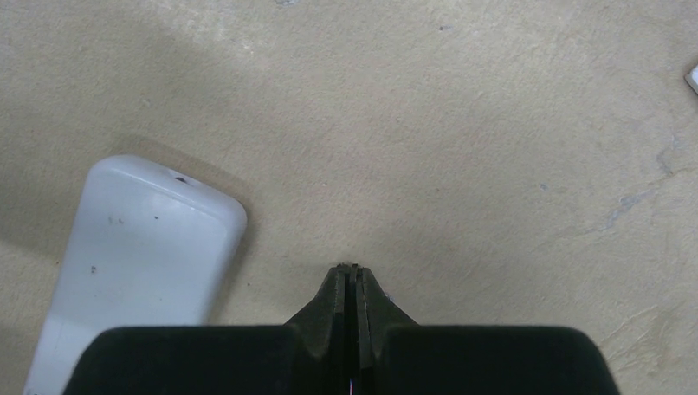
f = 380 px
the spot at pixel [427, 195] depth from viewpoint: 146 millimeters
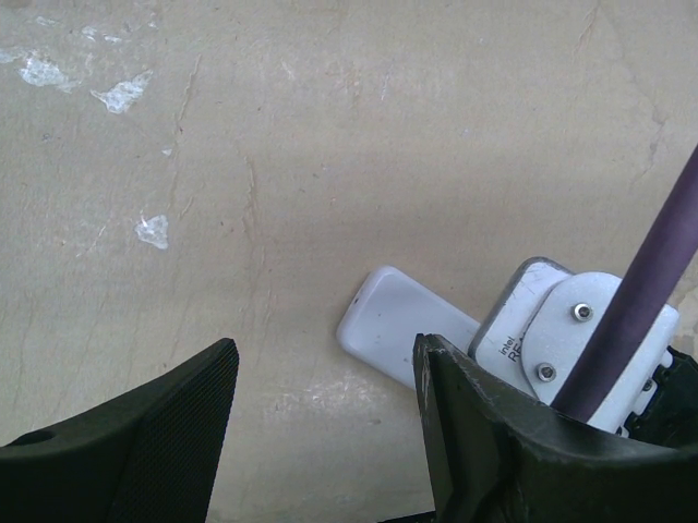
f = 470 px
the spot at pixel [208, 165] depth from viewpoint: 250 millimeters
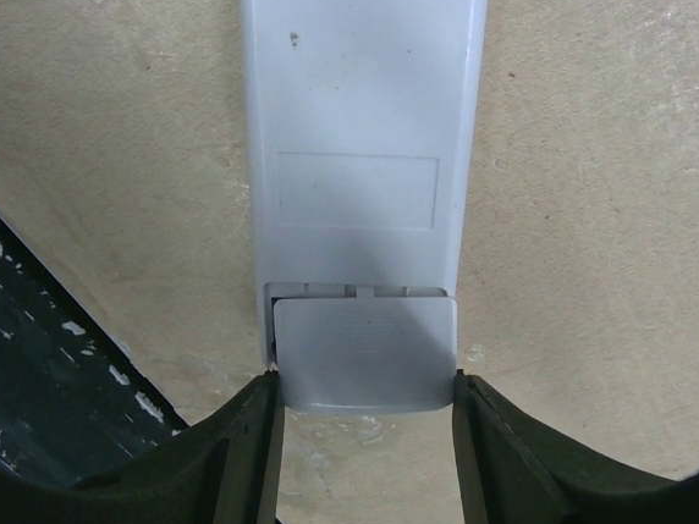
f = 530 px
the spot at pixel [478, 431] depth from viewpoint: 102 millimeters
